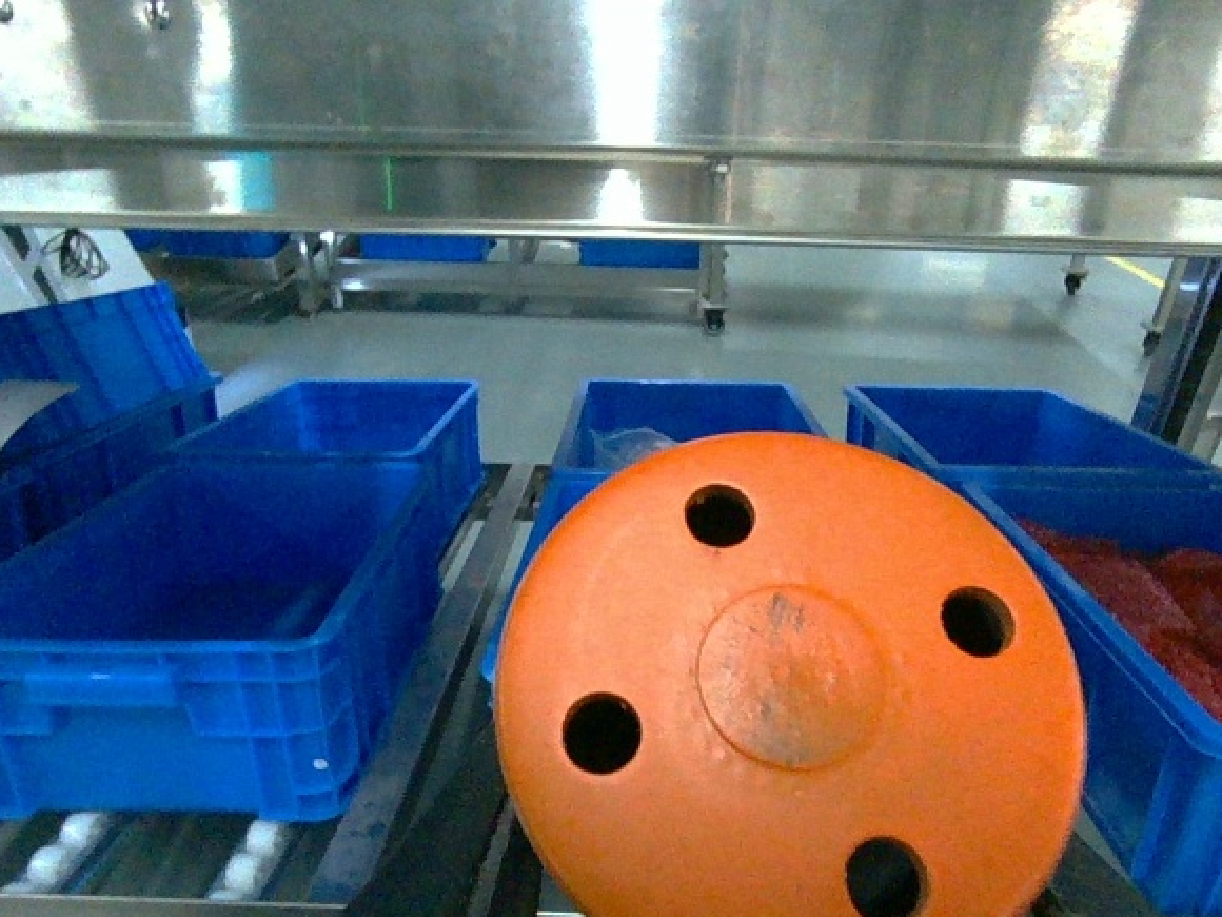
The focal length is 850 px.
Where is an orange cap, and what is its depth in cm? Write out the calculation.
Pixel: (793, 719)
Opposite edges: (498, 720), (1081, 720)
Size in the image = 1081 − 498 = 583 px
Physical size ≈ 4.6 cm
Distance from the camera = focal length × physical size / size in the image = 850 × 4.6 / 583 = 6.7 cm
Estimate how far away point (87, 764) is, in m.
0.638
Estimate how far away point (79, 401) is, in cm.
107.5
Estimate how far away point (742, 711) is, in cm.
6.5
